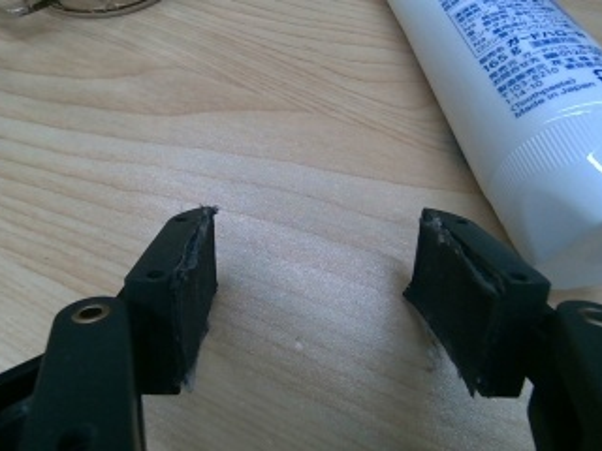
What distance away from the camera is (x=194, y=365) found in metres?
0.095

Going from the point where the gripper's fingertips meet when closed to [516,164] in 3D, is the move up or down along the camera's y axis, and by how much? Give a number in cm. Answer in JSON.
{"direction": "up", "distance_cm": 2.3}

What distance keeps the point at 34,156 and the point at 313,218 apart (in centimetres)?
9.2

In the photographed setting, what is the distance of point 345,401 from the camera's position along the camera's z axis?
0.096 meters

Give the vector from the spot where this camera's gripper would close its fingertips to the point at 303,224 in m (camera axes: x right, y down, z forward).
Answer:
(-0.003, -0.009, 0.005)

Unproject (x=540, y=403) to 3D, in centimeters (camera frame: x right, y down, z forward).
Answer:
(3.8, 2.8, 6.6)

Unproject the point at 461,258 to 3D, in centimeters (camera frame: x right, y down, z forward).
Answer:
(3.0, 0.6, 7.7)

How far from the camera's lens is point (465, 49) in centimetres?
11.5

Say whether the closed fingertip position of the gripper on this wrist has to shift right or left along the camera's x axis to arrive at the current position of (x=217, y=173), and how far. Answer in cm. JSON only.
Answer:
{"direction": "left", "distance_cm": 2.9}

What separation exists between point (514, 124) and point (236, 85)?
3.56 inches

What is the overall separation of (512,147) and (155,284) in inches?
3.31

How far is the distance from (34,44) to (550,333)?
18.9 cm

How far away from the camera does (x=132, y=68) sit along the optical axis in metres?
0.147

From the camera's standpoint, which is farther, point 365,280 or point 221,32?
point 221,32

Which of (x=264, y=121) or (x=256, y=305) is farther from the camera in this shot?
(x=264, y=121)

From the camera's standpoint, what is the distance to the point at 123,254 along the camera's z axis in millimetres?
111

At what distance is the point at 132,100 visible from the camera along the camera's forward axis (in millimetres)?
139

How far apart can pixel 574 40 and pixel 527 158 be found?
1.45 inches

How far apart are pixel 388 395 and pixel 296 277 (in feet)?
0.120

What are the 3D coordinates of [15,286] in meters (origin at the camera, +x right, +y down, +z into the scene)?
(-0.077, 0.016, 0.105)

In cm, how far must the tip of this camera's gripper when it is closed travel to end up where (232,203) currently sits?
2.9

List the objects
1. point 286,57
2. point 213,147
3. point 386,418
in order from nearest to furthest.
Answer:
point 386,418 → point 213,147 → point 286,57

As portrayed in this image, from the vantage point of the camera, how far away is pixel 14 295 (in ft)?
0.342

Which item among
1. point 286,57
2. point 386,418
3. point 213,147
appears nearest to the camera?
point 386,418

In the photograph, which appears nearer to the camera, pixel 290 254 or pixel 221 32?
pixel 290 254

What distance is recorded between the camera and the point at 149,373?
2.72 inches

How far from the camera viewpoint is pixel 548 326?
67mm
